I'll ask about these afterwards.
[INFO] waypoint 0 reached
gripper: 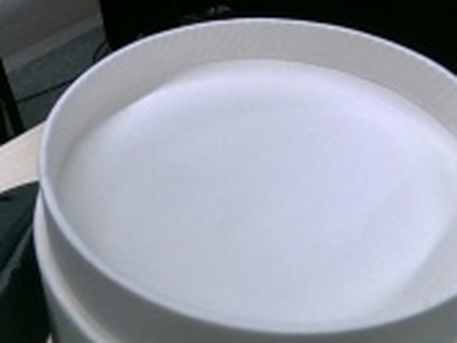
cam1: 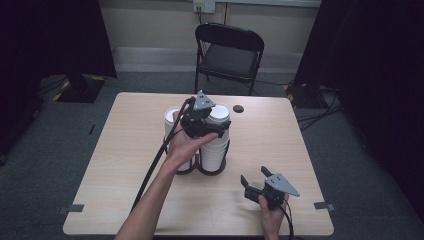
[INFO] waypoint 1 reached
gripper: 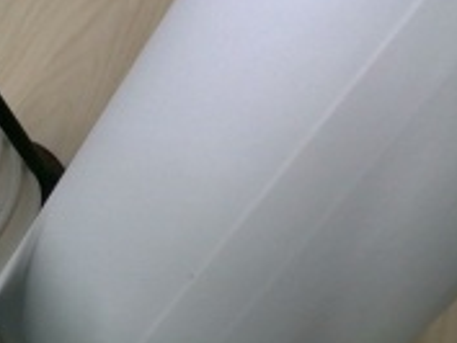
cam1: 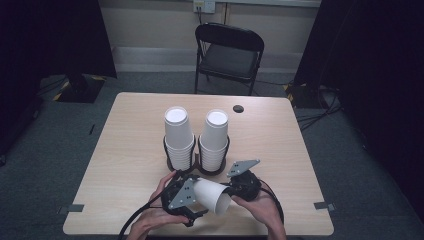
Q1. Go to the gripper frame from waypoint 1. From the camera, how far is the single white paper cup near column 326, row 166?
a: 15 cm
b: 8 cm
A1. b

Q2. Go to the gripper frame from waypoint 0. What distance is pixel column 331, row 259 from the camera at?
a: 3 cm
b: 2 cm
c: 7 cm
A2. c

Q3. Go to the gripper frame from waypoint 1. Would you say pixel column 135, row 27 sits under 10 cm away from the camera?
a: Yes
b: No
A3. b

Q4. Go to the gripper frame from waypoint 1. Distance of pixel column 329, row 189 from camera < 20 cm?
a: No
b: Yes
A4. b

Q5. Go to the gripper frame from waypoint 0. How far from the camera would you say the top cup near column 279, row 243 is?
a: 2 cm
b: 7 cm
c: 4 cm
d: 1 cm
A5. b

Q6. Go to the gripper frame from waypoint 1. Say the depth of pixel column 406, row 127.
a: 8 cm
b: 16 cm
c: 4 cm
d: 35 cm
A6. a

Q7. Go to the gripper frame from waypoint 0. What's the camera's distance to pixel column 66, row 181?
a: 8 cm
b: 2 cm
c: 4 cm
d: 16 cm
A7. a

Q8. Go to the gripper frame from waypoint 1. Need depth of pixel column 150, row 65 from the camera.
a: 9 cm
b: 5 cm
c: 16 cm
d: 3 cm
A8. a

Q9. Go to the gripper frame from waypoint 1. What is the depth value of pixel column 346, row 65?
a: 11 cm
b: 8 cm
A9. b

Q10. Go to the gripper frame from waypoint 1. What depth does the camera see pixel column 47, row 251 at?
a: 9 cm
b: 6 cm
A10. a

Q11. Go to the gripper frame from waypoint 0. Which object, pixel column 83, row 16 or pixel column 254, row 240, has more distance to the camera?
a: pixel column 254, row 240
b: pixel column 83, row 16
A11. b

